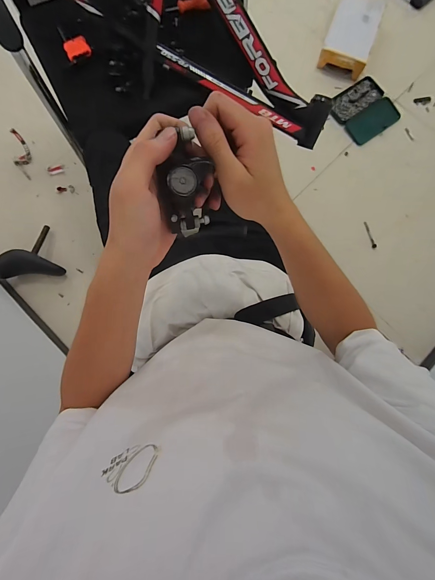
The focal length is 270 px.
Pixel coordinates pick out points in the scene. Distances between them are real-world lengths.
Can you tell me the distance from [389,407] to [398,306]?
1.01 m

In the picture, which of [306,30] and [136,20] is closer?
[136,20]

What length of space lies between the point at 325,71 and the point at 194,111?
1365 mm

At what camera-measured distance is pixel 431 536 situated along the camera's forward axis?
0.550 ft

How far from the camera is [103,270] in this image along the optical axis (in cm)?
24.2

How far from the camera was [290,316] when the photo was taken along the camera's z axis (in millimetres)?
466

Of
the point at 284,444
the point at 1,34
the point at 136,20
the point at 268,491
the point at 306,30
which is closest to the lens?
the point at 268,491

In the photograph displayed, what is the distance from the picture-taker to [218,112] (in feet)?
0.73

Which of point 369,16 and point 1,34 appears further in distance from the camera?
point 369,16

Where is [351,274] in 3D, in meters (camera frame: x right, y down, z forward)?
(0.563, -0.067, 1.143)

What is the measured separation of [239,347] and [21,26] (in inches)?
38.66

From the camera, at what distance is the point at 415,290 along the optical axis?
1081 mm

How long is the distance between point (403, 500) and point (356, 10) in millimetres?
1654

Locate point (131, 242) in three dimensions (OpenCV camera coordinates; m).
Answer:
(-0.068, -0.038, 0.215)

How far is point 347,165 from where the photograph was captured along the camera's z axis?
1117 millimetres

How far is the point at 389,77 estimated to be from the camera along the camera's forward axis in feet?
3.93

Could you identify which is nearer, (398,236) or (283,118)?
(283,118)

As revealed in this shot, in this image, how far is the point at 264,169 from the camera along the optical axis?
0.23m

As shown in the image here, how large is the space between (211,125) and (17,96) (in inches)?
52.51

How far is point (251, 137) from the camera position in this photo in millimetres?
225

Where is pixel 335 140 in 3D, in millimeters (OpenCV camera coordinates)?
(493, -628, 1137)

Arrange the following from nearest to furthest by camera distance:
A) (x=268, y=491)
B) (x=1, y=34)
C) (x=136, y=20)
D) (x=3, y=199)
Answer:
1. (x=268, y=491)
2. (x=1, y=34)
3. (x=136, y=20)
4. (x=3, y=199)

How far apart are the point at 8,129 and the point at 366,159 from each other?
146.2 centimetres
